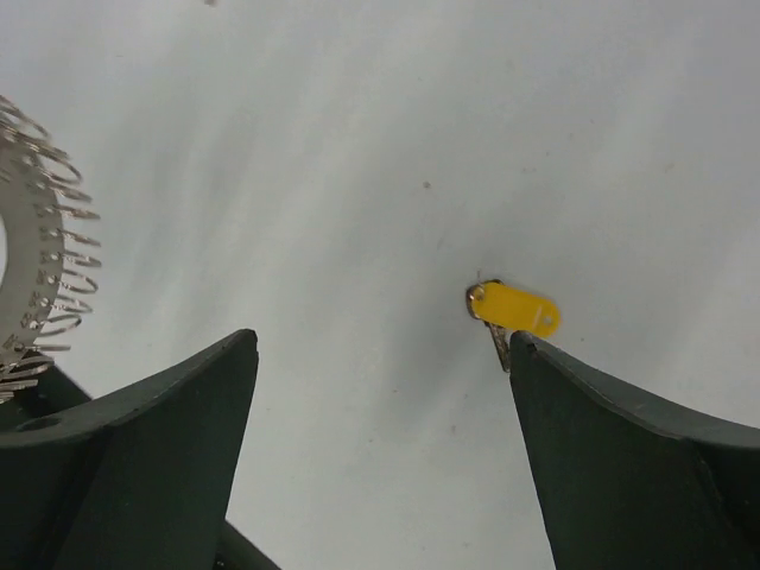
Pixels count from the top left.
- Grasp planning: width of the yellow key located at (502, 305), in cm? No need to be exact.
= 2
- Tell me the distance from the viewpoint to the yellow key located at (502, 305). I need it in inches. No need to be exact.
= 11
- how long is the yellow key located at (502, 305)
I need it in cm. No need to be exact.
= 5
